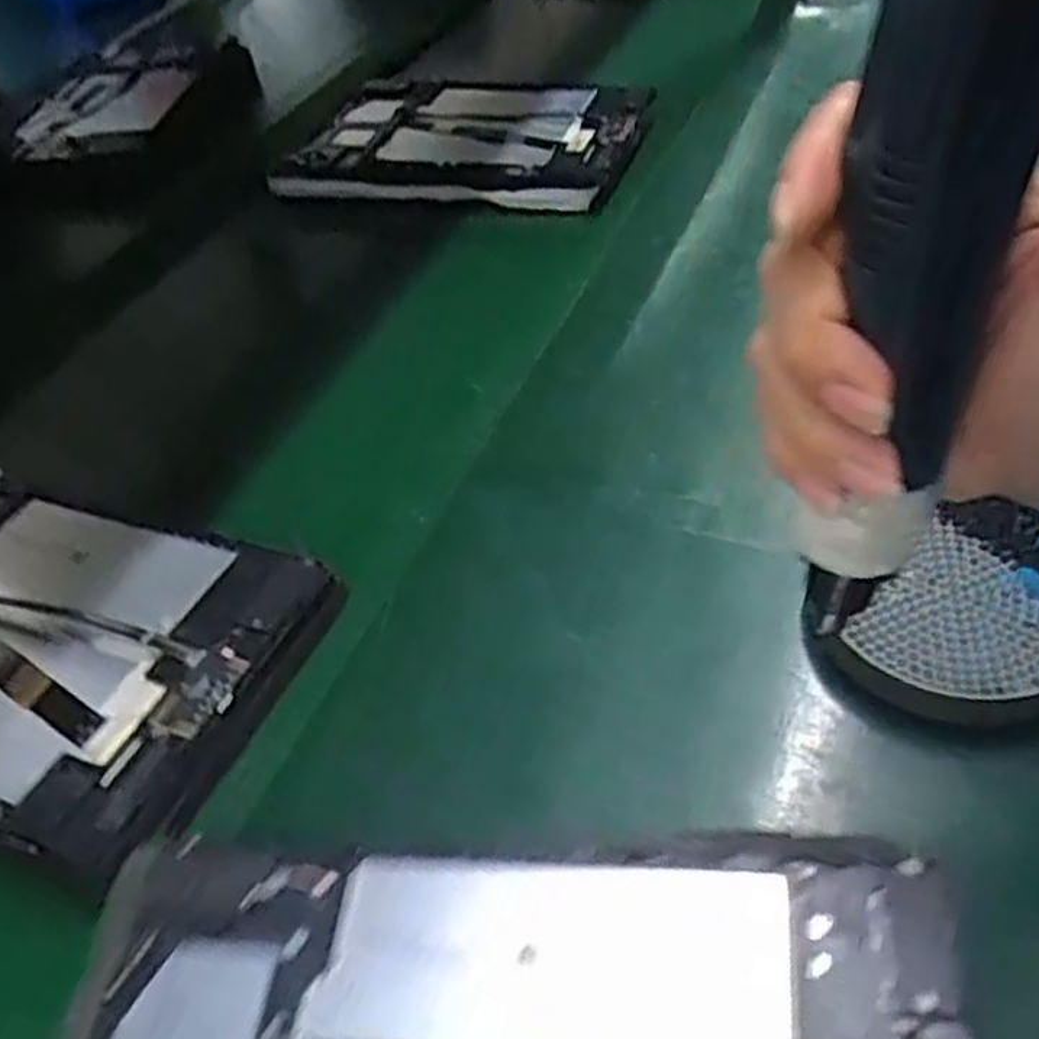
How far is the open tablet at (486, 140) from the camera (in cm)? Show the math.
Edge pixels: (287, 155), (629, 164)
True size ≈ 25.0 cm
Size in pixels = √((629 − 287)² + (164 − 155)²) = 342 px
Focal length ≈ 1000 px
Distance = focal length × true size ÷ size in pixels = 1000 × 25.0 ÷ 342 = 73.1 cm
